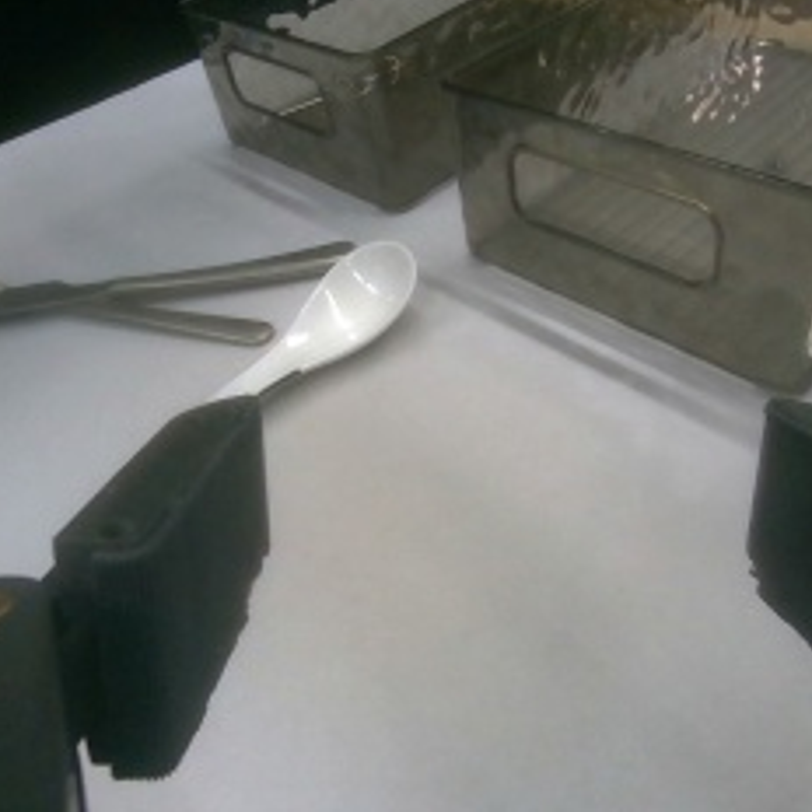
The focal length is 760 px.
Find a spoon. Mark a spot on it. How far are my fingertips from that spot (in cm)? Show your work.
Where the fingertips would meet: at (500, 436), depth ≈ 11.2 cm
Spoon: at (355, 302), depth ≈ 29.9 cm
Ahead = object depth − fingertip depth = 29.9 − 11.2 = 18.7 cm
Right of the fingertips ≈ -4.2 cm
Down from the fingertips ≈ -4.1 cm
Total distance = √(ahead² + right² + down²) = √(18.7² + (-4.2)² + (-4.1)²) = 19.6 cm
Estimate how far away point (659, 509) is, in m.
0.225
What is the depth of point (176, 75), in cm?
51.7
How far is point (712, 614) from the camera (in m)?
0.200
